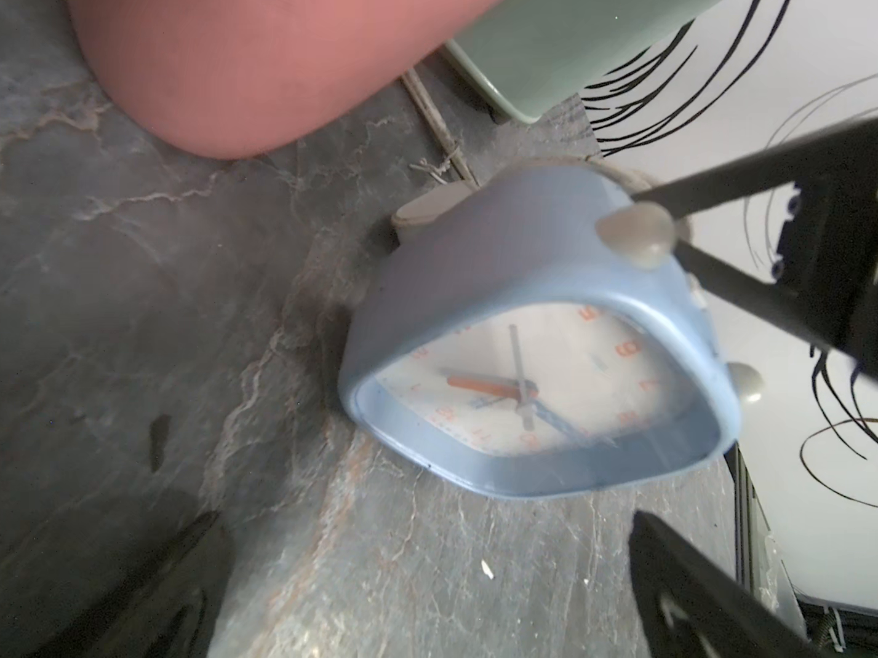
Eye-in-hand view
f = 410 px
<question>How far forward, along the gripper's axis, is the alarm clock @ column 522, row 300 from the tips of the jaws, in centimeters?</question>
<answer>0.6 cm</answer>
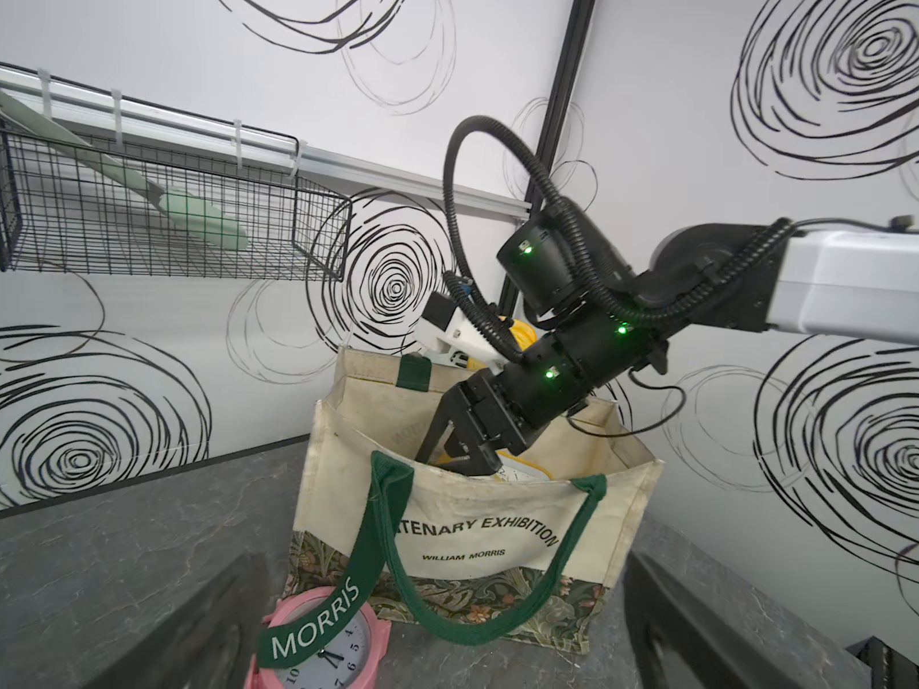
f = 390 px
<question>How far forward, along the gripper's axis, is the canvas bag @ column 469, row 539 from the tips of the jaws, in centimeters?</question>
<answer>17.2 cm</answer>
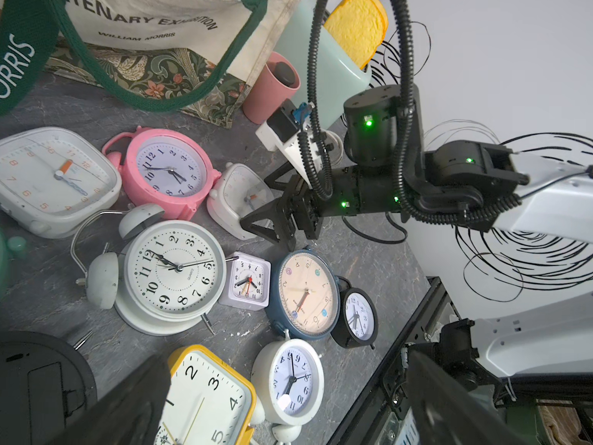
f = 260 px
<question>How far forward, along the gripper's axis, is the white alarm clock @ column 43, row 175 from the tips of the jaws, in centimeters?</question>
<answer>17.4 cm</answer>
